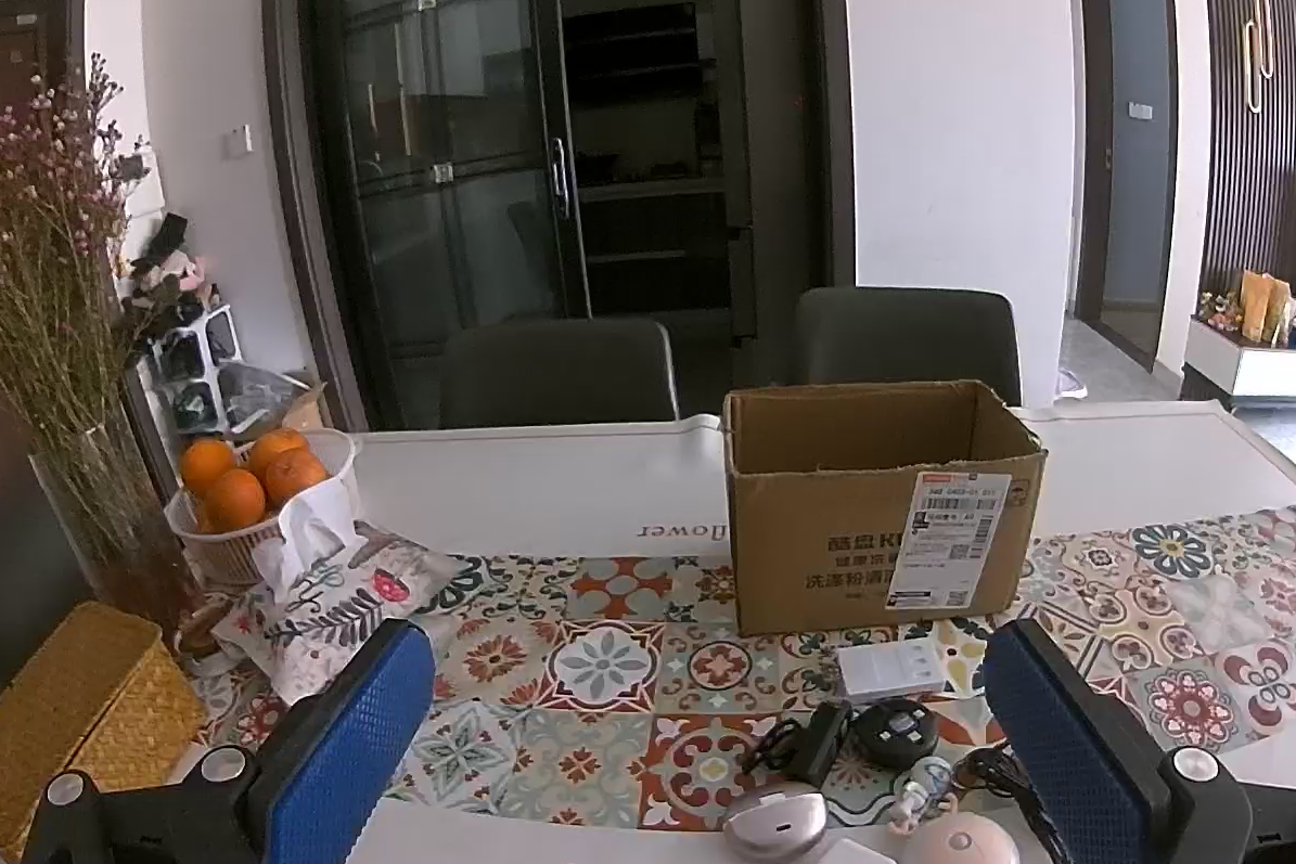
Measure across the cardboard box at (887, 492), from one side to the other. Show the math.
Real size ≈ 20.5 cm
Edges: (881, 384), (896, 624)
Size in pixels = sqrt((896 - 881)^2 + (624 - 384)^2) = 240 px
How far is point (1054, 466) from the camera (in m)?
0.721
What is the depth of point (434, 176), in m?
1.661
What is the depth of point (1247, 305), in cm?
203.2
